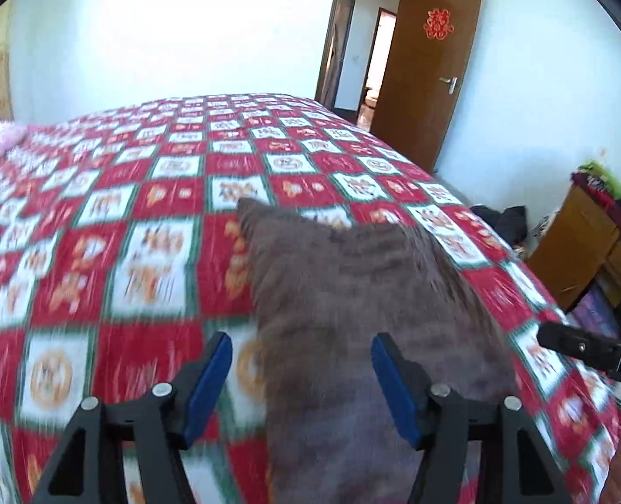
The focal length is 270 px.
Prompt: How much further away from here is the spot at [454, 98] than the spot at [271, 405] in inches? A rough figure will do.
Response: 58

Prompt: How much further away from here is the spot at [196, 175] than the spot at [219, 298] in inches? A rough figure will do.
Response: 6

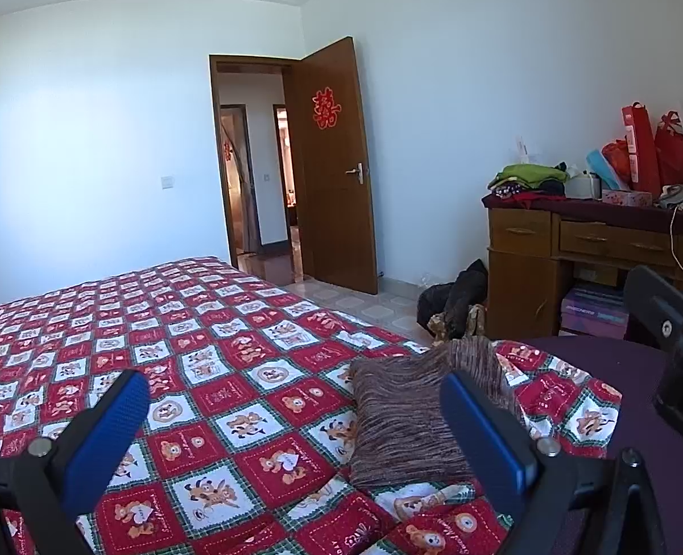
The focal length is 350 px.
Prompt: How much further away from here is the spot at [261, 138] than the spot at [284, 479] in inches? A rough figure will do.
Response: 156

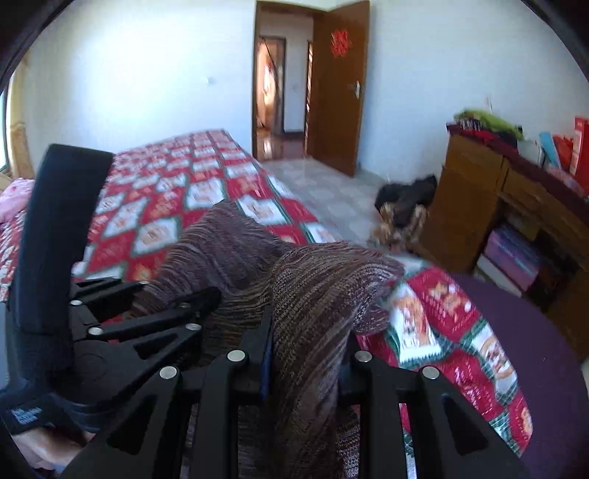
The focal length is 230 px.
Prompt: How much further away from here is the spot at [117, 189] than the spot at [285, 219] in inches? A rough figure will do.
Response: 5

